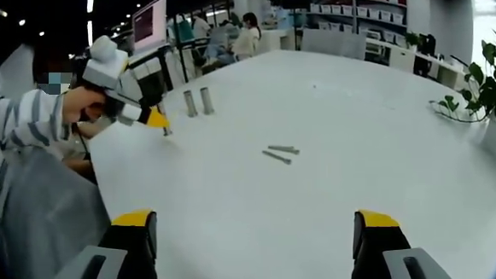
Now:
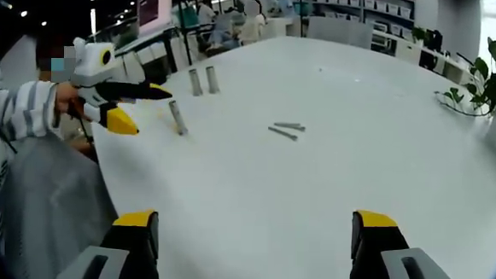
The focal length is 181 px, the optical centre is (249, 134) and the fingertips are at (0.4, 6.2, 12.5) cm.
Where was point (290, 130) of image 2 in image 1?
[284, 153]
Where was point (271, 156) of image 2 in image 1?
[265, 180]
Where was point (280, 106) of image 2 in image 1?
[274, 125]
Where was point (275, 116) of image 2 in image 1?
[268, 137]
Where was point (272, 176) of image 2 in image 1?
[266, 200]
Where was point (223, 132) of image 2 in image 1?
[218, 155]
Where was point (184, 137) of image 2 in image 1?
[180, 158]
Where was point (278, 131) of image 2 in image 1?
[272, 155]
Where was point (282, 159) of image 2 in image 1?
[276, 183]
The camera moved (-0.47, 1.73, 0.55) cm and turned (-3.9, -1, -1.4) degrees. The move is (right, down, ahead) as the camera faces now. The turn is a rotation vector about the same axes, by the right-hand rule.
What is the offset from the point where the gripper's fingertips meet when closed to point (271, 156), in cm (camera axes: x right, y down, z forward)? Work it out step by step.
Match in image 1: (265, 180)
Lens distortion: small
Corrected for the turn = (265, 180) rotated by (3.9, 1, 1.4) degrees = (267, 168)
Shift in y = 168 - 156 = 12 px
Pixels from centre = 168 - 134 = 34 px
Depth = (focal length · move down - pixels from centre · move ahead) / shift = (181 · 1.73 - 34 · 0.55) / 12 = (313.13 - 18.7) / 12 = 294.43 / 12 = 24.5 cm
Right of the camera = (x - centre x) · depth / focal length = (271 - 249) · 24.5 / 181 = 3.0 cm
Down from the camera = (y - centre y) · depth / focal length = (156 - 134) · 24.5 / 181 = 3.0 cm
From the fingertips = (right, down, depth) - fingertips = (3.0, 3.0, 24.5) - (0.4, 6.2, 12.5) = (2.6, -3.2, 12.0) cm
If I closed now, would that point be between the fingertips? no
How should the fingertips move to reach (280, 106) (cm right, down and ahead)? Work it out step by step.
Match in image 1: (274, 125)
Lens distortion: small
Corrected for the turn = (274, 125) rotated by (3.9, 1, 1.4) degrees = (278, 113)
Shift in y = 113 - 106 = 7 px, too small to triangulate
Depth by eye ≈ 34.8 cm
Right of the camera = (x - centre x) · depth / focal length = (280 - 249) · 34.8 / 181 = 6.0 cm
Down from the camera = (y - centre y) · depth / focal length = (106 - 134) · 34.8 / 181 = -5.4 cm
From the fingertips = (right, down, depth) - fingertips = (6.0, -5.4, 34.8) - (0.4, 6.2, 12.5) = (5.6, -11.6, 22.3) cm
If I closed now, would that point be between the fingertips? no
